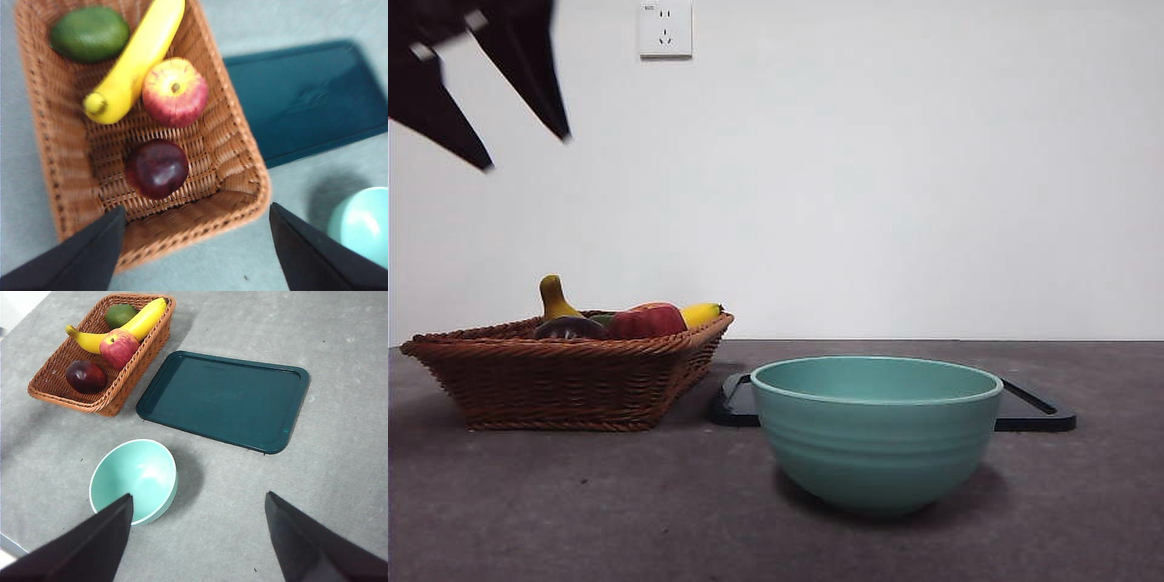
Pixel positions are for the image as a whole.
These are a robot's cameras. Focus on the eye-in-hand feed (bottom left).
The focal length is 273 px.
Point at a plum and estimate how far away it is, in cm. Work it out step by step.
Pixel: (85, 375)
Endpoints: (74, 388), (97, 365)
Size in pixels = sqrt((97 - 74)^2 + (388 - 365)^2) = 33 px
Real size: about 5.9 cm
Depth = focal length * real size / size in pixels = 273 * 5.9 / 33 = 48.8 cm
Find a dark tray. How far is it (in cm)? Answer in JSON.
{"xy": [224, 401], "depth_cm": 45.4}
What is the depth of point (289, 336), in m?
0.497
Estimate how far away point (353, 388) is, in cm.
41.1
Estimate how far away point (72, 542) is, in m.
0.081
